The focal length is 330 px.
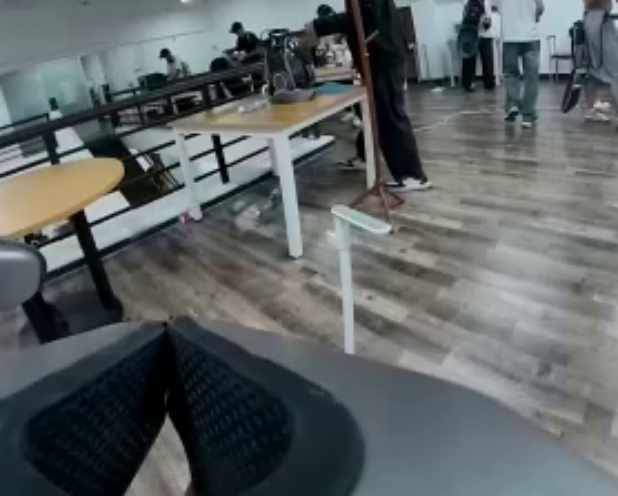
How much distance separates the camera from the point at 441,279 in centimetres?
169.6

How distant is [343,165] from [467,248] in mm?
1496

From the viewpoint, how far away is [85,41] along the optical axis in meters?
4.761

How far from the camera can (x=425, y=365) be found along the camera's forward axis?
1.307 meters

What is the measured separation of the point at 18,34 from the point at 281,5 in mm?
5490

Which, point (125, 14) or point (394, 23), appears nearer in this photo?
point (394, 23)

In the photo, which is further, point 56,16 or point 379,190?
point 56,16

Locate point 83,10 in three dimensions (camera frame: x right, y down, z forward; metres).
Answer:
(-4.174, -4.660, 4.460)

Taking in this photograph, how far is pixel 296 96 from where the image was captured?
1.932m

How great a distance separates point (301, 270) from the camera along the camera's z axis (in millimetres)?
1842

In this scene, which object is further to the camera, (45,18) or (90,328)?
(45,18)

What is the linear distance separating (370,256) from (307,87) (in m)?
1.118

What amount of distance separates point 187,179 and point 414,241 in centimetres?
147.9

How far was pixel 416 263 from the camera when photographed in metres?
1.812

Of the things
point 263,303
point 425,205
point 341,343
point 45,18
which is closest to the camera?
point 341,343

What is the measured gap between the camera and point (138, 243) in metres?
2.140

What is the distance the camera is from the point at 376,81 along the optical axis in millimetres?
2082

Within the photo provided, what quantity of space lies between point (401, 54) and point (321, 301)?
61.49 inches

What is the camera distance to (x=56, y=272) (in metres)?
1.761

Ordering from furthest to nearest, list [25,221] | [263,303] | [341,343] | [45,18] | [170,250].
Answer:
1. [45,18]
2. [170,250]
3. [263,303]
4. [341,343]
5. [25,221]

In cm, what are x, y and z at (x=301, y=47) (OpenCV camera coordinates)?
(2.9, -132.9, 208.9)

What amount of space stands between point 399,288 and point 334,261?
1.208 ft

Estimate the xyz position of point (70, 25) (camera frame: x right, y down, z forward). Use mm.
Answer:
(-4554, -4413, 4548)
